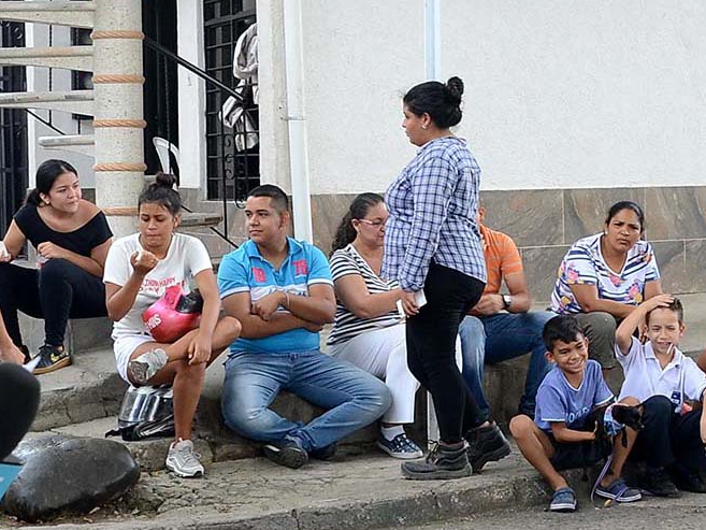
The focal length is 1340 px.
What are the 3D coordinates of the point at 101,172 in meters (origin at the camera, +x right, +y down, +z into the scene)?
(-1.71, -0.63, 9.15)

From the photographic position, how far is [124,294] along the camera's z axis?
688 centimetres

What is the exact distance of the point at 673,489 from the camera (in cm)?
673

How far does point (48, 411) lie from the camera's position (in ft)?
23.6

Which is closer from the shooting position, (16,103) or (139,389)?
(139,389)

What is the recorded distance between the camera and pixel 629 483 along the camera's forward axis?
6842 millimetres

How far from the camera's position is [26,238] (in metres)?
7.90

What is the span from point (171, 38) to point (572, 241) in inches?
178

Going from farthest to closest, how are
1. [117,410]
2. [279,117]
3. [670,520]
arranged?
[279,117] > [117,410] > [670,520]

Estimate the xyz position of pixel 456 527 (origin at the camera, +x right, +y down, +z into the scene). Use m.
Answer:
(0.48, 1.23, 6.25)

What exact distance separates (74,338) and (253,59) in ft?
9.57

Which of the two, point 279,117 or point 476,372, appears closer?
point 476,372

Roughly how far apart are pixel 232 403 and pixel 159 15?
20.8ft

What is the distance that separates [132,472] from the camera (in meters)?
6.22

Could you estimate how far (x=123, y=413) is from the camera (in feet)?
22.5

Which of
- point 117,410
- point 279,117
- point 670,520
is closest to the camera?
point 670,520

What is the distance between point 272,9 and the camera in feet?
29.0

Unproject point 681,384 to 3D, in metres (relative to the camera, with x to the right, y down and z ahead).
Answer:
(1.69, 0.61, 6.82)

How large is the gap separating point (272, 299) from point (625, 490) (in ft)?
6.71

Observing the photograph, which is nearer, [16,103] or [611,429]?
[611,429]

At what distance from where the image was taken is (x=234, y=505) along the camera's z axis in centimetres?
622

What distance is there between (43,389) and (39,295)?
2.32 feet

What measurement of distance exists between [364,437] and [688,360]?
1.79m
